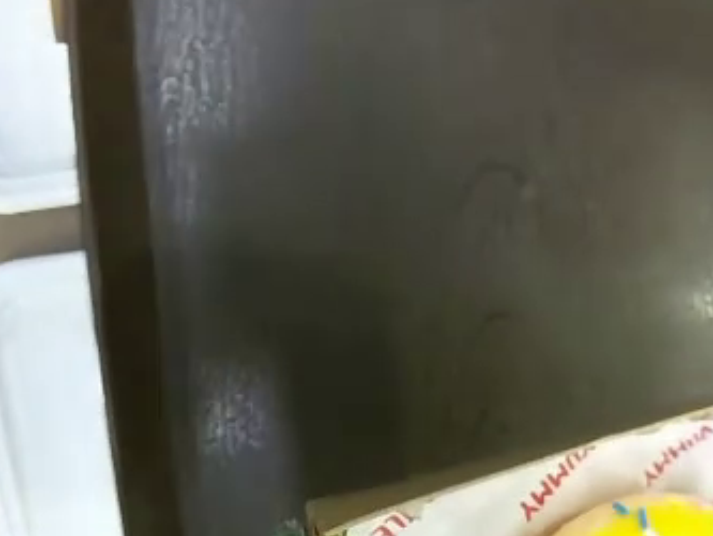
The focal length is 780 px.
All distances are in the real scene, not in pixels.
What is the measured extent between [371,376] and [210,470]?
5.7 cm

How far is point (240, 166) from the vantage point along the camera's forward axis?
218 millimetres

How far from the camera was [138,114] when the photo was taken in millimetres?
207

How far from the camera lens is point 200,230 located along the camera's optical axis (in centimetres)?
21.7

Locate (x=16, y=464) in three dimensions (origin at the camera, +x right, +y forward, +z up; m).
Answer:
(-0.203, 0.421, -0.114)

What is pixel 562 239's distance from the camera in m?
0.25

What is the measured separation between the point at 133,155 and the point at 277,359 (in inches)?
2.85

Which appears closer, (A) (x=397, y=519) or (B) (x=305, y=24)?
(A) (x=397, y=519)

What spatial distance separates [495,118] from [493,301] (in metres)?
0.06

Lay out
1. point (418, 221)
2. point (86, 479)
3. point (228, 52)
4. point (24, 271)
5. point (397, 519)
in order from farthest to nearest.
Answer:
point (86, 479)
point (24, 271)
point (418, 221)
point (228, 52)
point (397, 519)

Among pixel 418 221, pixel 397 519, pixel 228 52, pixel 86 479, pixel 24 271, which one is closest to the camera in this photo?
pixel 397 519

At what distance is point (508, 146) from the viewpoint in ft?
0.78

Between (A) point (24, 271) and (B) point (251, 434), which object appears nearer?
(B) point (251, 434)

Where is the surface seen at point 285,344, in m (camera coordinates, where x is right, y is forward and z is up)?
(-0.021, 0.228, -0.022)

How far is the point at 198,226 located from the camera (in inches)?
8.54

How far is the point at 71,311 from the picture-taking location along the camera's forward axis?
0.42 meters

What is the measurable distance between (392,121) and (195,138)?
58mm

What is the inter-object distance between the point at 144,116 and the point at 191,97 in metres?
0.01

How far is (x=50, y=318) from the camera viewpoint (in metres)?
0.42

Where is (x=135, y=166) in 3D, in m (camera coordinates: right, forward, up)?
(-0.060, 0.207, 0.029)

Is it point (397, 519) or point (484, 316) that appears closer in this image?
point (397, 519)

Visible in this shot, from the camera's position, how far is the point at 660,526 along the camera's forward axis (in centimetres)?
16.4

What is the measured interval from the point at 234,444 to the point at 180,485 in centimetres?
2.0
